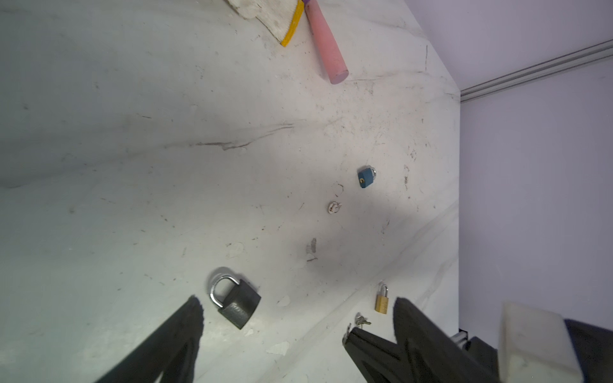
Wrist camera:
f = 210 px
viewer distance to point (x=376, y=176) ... 14.5in
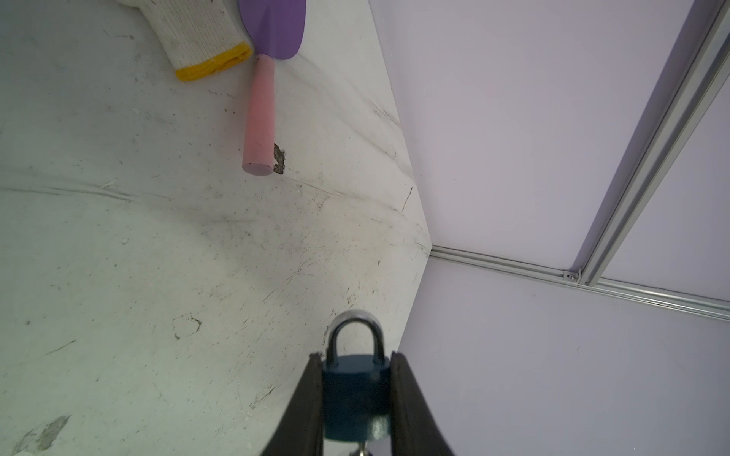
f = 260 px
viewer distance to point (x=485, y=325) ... 27.2in
